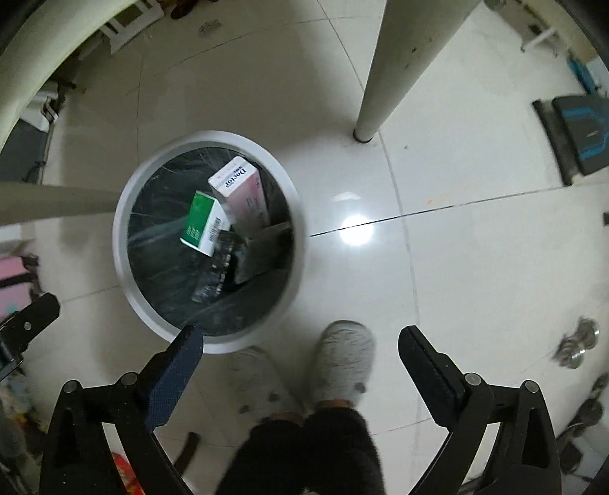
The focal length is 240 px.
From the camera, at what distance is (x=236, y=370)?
0.47m

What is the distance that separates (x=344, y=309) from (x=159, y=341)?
469 mm

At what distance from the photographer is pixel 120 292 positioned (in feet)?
1.65

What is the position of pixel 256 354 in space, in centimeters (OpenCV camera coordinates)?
(-10.5, 23.4, 48.6)

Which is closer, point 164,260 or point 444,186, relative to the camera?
point 164,260

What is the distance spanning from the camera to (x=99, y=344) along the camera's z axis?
524 millimetres

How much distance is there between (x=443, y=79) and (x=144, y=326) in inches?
39.19

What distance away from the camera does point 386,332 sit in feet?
1.55

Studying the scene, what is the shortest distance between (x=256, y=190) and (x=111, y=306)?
1.973ft

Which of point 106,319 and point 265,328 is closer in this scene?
point 265,328

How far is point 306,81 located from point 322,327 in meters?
0.53

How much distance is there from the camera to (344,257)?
0.47 metres

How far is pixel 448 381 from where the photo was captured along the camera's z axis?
6.4 centimetres

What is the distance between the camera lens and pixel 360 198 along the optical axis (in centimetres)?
45.7

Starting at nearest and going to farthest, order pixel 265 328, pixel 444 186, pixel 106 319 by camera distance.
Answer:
pixel 265 328
pixel 444 186
pixel 106 319

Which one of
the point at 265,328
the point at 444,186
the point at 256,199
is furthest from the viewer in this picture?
the point at 444,186

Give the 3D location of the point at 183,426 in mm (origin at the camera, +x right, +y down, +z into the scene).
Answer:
(-378, 555, 528)

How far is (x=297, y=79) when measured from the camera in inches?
17.41

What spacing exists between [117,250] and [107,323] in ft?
1.63

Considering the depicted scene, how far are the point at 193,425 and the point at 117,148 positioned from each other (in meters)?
0.84

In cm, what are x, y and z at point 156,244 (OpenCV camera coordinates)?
(-21.4, -0.6, 30.5)

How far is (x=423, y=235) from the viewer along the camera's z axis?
0.46 metres

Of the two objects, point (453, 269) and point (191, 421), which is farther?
point (191, 421)
